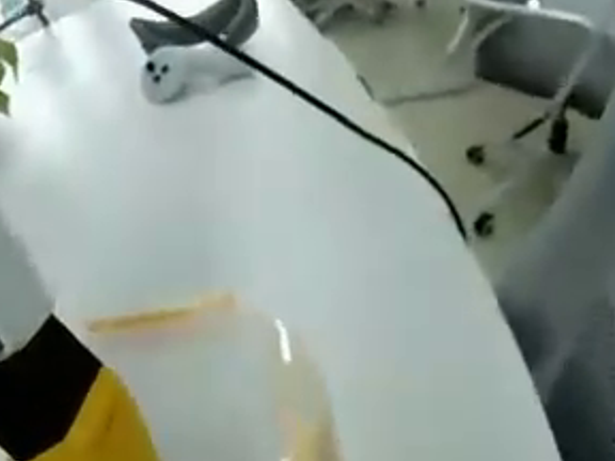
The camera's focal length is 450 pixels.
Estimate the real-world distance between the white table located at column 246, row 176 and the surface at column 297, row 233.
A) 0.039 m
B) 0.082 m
B) 0.082 m
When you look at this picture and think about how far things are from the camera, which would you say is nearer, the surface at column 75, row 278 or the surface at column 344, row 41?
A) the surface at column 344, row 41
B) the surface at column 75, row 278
B) the surface at column 75, row 278
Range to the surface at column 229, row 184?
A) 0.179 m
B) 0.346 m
B) 0.346 m
